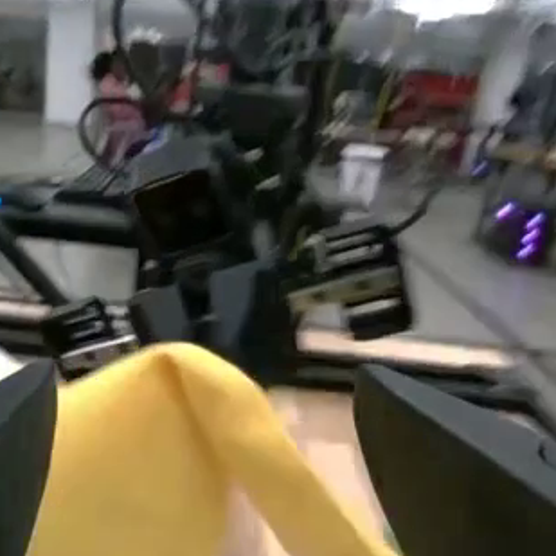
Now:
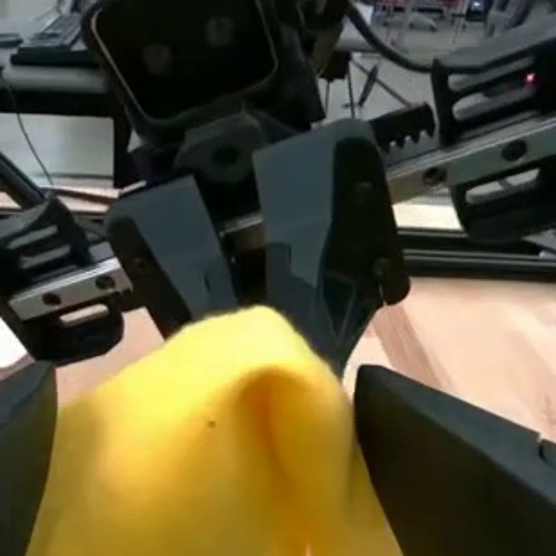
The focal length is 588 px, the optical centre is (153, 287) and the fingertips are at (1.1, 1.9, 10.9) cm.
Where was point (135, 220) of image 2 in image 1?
[143, 306]
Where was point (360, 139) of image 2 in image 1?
[270, 271]
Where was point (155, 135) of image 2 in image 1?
[161, 261]
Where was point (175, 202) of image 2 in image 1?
[165, 297]
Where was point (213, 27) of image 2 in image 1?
[196, 208]
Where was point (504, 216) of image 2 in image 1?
[378, 326]
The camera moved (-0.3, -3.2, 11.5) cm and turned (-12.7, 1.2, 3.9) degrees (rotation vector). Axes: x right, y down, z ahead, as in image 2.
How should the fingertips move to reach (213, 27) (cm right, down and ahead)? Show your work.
In image 1: (196, 208)
Lens distortion: small
With the camera's turn undone = (196, 208) rotated by (12.7, -1.2, -3.9) degrees = (175, 67)
Disparity in y = 67 - 27 = 40 px
Pixels from centre = 67 - 287 = -220 px
Depth = (focal length × move down - pixels from centre × move ahead) / disparity = (588 × (-3.2) - (-220) × 11.5) / 40 = (-1881.6 - (-2530)) / 40 = 648.4 / 40 = 16.2 cm
Right of the camera = (x - centre x) × depth / focal length = (213 - 153) × 16.2 / 588 = 1.7 cm
Down from the camera = (y - centre y) × depth / focal length = (27 - 287) × 16.2 / 588 = -7.2 cm
Offset = (right, down, depth) - fingertips = (1.7, -7.2, 16.2) - (1.1, 1.9, 10.9) = (0.6, -9.1, 5.3) cm
Between the fingers? no
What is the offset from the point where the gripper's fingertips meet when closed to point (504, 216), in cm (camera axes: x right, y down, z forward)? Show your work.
In image 1: (378, 326)
Lens distortion: small
With the camera's turn undone = (378, 326) rotated by (12.7, -1.2, -3.9) degrees = (364, 180)
Disparity in x = 364 - 504 = -140 px
Pixels from centre = 364 - 153 = 211 px
Depth = (focal length × move right - pixels from centre × move ahead) / disparity = (588 × (-0.3) - 211 × 11.5) / (-140) = (-176.4 - 2426.5) / (-140) = -2602.9 / (-140) = 18.6 cm
Right of the camera = (x - centre x) × depth / focal length = (504 - 153) × 18.6 / 588 = 11.1 cm
Down from the camera = (y - centre y) × depth / focal length = (216 - 287) × 18.6 / 588 = -2.2 cm
Offset = (right, down, depth) - fingertips = (11.1, -2.2, 18.6) - (1.1, 1.9, 10.9) = (10.0, -4.1, 7.7) cm
Between the fingers? no
